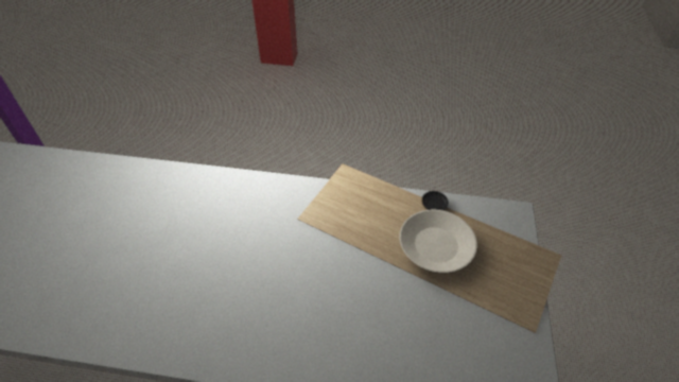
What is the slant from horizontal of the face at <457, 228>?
approximately 30°

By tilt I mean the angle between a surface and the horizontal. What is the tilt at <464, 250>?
approximately 29°

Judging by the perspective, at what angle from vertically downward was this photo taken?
approximately 42°

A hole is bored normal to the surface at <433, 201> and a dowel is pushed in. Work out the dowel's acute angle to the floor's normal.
approximately 1°

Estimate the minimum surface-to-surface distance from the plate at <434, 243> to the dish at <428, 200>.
approximately 10 mm

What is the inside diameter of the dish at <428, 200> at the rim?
approximately 61 mm

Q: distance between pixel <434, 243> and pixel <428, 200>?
approximately 129 mm

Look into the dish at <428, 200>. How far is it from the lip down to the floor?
approximately 10 mm

